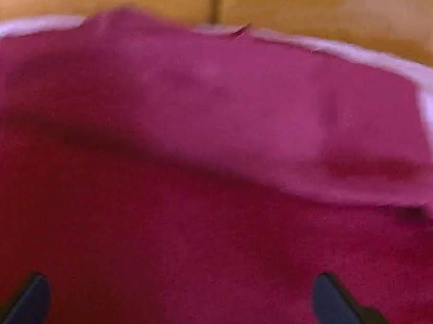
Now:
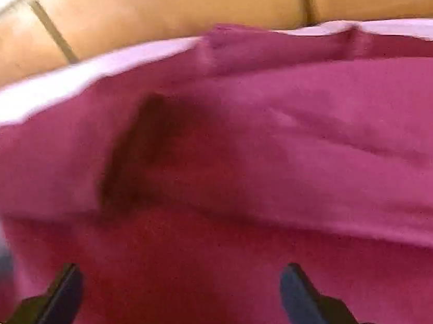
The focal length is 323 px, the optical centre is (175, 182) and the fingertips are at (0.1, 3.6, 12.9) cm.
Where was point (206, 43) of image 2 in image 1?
[108, 20]
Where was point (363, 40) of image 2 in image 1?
[249, 38]
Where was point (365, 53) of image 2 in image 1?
[246, 43]
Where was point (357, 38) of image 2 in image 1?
[244, 36]
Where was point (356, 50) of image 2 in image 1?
[239, 41]
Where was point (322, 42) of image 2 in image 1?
[212, 37]
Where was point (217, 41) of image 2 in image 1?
[118, 19]
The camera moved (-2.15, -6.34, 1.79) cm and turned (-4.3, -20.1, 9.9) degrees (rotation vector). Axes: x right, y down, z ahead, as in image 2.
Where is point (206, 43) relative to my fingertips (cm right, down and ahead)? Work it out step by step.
Match in image 1: (108, 20)
Lens distortion: too large to triangulate
Depth ≈ 26.8 cm
Right of the camera ≈ 2.7 cm
Down from the camera ≈ -12.4 cm
From the fingertips = (right, down, depth) − fingertips = (2.7, -12.4, 26.8) − (0.1, 3.6, 12.9) = (2.6, -16.0, 13.9) cm
Between the fingers? no
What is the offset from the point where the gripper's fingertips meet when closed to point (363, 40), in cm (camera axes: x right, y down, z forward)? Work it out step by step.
Match in image 1: (249, 38)
Lens distortion: too large to triangulate
Depth ≈ 22.1 cm
Right of the camera ≈ 16.0 cm
Down from the camera ≈ -12.2 cm
From the fingertips = (right, down, depth) − fingertips = (16.0, -12.2, 22.1) − (0.1, 3.6, 12.9) = (15.9, -15.8, 9.2) cm
Between the fingers? no
